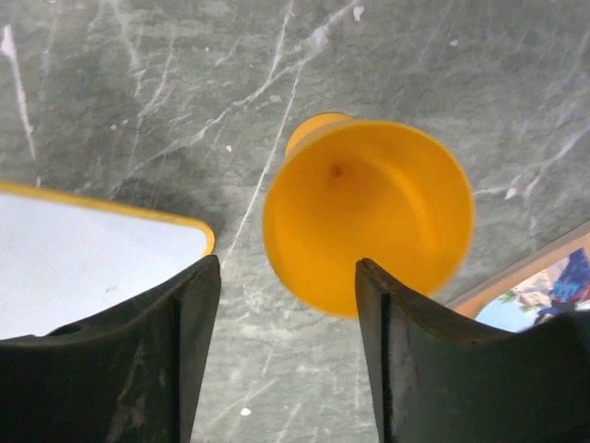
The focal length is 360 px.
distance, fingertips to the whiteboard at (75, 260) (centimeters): 17.6
